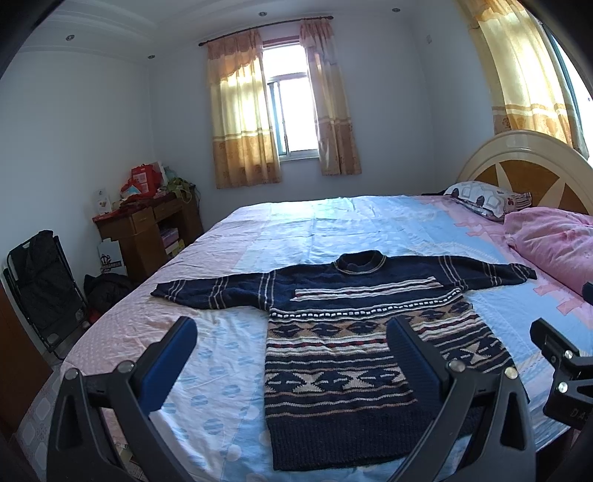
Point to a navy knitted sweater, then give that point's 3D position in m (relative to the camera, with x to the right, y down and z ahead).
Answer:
(333, 333), at (0.083, 0.151, 0.399)

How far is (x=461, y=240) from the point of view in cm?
67.8

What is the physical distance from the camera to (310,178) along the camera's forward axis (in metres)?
2.227

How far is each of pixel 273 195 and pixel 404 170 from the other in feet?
4.701

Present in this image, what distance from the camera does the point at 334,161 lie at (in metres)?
2.062

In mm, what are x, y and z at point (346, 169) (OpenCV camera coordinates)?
(567, -827, 2089)

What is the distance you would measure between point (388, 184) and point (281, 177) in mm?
1118

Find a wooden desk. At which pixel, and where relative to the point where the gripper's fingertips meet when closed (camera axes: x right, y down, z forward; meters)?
[148,226], offset (-1.206, -0.263, 1.521)

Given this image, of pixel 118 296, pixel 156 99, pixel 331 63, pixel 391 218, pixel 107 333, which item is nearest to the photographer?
pixel 107 333

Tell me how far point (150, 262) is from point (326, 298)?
172.1 cm

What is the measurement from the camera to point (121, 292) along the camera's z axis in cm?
138.3

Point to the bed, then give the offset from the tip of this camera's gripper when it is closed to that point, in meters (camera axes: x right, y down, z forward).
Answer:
(333,226), offset (0.194, -0.152, 0.846)

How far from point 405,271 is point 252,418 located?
1.627ft

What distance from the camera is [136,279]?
1.639 meters

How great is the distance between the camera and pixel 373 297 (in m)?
0.477

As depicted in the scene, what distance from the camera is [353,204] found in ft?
4.364

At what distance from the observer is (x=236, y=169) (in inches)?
88.16

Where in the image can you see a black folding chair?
[40,281]

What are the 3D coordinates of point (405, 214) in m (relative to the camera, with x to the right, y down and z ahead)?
(0.580, -0.193, 1.015)

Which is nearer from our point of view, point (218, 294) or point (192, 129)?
point (218, 294)

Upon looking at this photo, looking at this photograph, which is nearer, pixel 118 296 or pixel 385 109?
pixel 118 296
